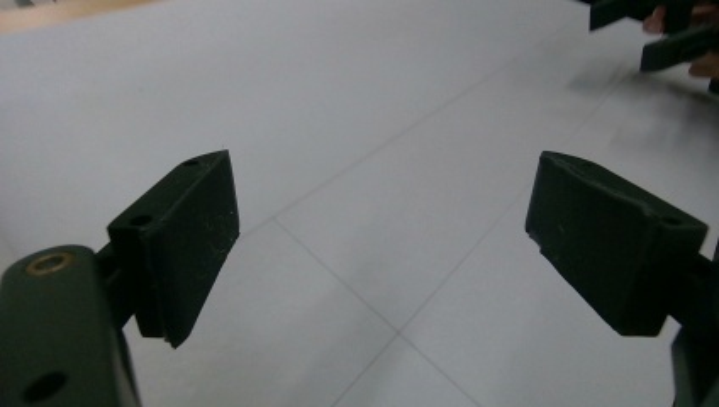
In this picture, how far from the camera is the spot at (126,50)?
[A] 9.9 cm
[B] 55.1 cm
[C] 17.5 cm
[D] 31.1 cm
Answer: D
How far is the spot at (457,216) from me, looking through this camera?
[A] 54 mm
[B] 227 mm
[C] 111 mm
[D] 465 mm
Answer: B
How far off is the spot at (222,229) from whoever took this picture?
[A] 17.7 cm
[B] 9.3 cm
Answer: B
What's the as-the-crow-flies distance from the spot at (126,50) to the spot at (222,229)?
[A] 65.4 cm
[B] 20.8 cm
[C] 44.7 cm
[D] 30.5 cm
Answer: D
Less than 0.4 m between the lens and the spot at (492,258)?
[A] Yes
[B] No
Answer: A
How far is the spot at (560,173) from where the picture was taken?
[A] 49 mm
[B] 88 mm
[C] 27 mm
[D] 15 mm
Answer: B
